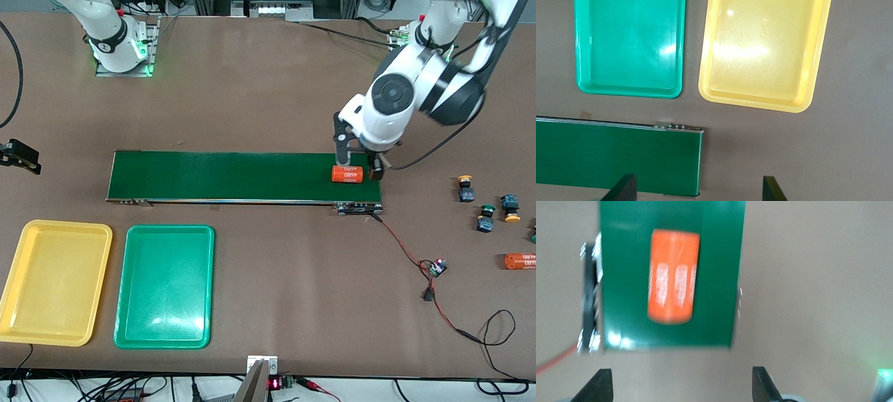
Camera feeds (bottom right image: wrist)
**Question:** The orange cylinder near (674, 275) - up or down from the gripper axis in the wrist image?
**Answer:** Up.

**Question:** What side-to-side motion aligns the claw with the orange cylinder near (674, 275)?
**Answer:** 15 millimetres to the left.

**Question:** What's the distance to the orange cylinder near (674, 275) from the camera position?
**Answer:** 241 millimetres.

